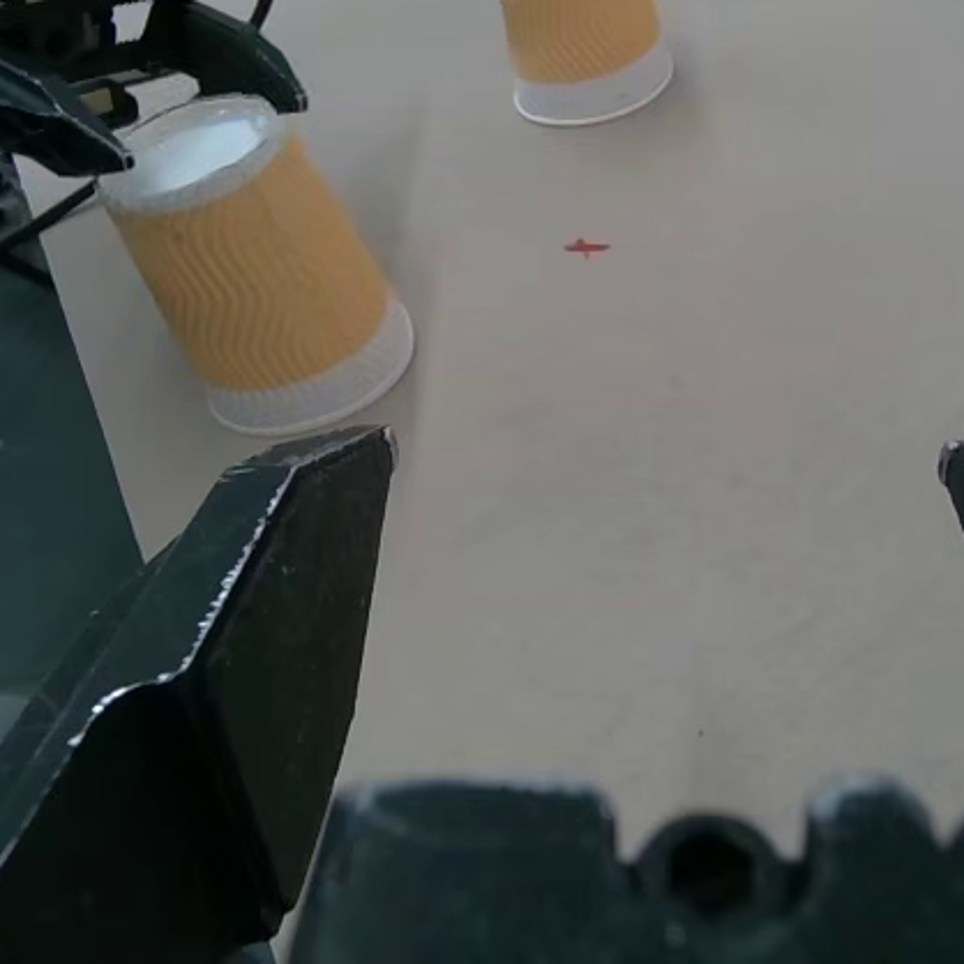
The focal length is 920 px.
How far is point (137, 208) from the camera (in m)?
0.245
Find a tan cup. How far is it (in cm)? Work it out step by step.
Position in the image: (284, 317)
Edge pixels: (178, 108), (337, 418)
Span in the image = √((337 − 178)² + (418 − 108)²) = 348 px
Real span ≈ 10.2 cm
Distance from the camera = focal length × real span ÷ span in the image = 920 × 10.2 ÷ 348 = 27.0 cm
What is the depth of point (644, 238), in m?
0.328
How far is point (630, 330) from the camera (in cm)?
29.6
